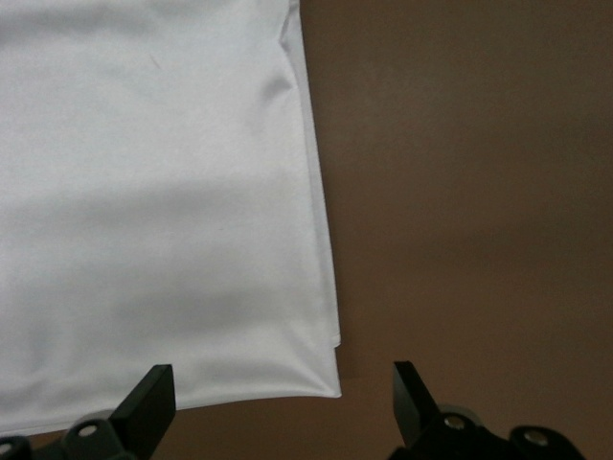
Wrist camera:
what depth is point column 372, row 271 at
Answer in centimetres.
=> That's 32.3 cm.
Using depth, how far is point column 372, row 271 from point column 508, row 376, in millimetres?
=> Estimated: 173 mm.
